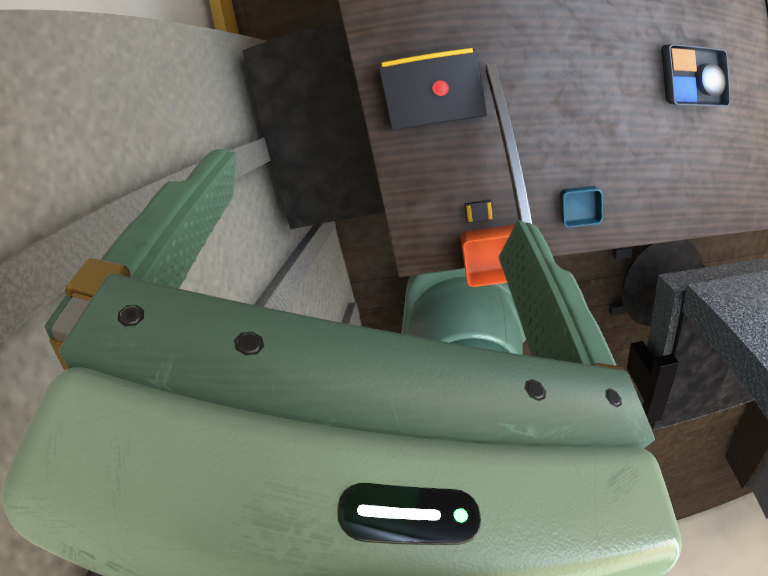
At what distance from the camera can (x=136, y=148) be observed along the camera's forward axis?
1.521 feet

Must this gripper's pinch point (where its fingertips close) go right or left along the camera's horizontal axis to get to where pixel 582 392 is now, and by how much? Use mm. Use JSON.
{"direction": "right", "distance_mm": 42}

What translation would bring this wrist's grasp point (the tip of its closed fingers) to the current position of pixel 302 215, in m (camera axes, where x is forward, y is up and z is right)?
(0.758, 0.138, -0.187)

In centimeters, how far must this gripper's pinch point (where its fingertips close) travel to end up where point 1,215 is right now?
38.5

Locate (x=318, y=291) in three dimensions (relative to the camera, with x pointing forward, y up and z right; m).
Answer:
(1.158, -0.010, -0.192)

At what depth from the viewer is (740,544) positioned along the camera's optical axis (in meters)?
1.864

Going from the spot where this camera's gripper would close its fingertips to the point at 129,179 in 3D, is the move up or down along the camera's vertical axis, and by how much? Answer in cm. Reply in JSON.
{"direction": "up", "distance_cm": 11.5}

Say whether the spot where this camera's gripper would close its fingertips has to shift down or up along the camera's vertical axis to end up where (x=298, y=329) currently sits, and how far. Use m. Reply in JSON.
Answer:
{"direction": "down", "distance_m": 0.038}

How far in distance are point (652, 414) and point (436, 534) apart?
117.8cm

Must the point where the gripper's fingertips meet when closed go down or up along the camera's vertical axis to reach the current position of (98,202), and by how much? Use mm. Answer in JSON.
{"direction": "up", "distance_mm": 73}

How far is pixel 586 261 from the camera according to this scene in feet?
4.673

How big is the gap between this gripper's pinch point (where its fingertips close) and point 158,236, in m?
0.083

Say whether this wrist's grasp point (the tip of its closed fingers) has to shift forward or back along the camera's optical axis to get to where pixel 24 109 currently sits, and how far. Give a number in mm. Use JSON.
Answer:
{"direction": "forward", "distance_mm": 122}

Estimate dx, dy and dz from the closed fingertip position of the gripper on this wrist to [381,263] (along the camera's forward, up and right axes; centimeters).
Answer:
(137.2, 6.2, -0.7)

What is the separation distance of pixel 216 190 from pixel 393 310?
4.928ft

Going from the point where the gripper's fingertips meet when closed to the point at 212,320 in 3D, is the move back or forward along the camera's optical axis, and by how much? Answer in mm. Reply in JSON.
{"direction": "back", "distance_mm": 89}

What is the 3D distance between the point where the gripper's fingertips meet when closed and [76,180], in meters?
0.423

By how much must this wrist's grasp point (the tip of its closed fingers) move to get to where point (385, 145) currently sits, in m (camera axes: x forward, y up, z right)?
(0.436, 0.187, 0.005)

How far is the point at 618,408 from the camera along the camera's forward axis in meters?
0.069

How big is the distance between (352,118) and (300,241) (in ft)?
1.291
